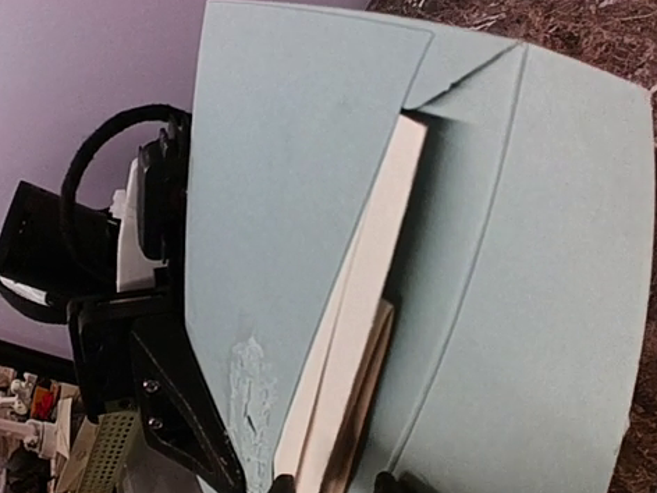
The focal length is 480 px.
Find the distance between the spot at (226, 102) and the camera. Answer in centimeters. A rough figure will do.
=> 13 cm
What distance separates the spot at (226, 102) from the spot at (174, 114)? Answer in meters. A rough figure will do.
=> 0.05 m
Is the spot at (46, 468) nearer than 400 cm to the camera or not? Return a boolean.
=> True
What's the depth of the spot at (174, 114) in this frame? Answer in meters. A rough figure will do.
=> 0.17 m
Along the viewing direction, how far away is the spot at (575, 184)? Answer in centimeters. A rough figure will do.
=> 5 cm
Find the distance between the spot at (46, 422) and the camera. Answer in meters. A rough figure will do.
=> 1.13 m
